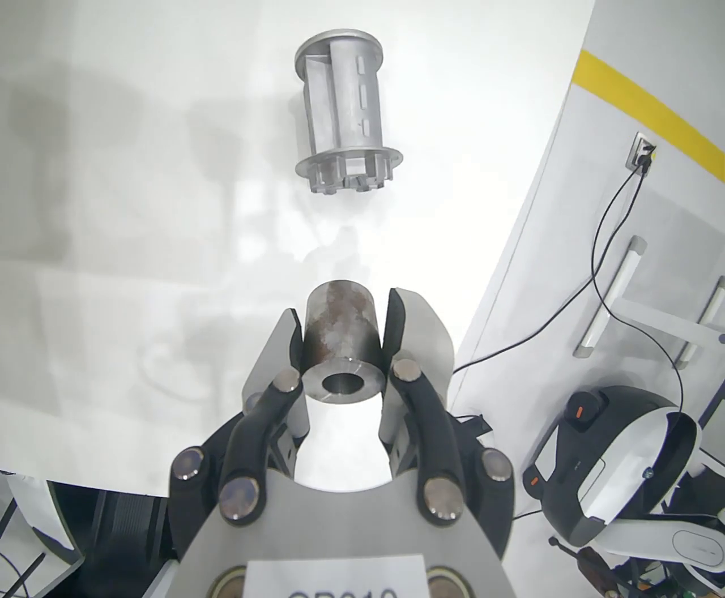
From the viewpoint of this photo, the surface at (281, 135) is 16.6 cm away.
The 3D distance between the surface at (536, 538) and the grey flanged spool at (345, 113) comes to 207.3 cm.
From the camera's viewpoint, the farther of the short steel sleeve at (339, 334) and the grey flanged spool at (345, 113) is the grey flanged spool.
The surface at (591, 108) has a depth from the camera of 78.2 cm.
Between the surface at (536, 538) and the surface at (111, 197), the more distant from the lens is the surface at (536, 538).
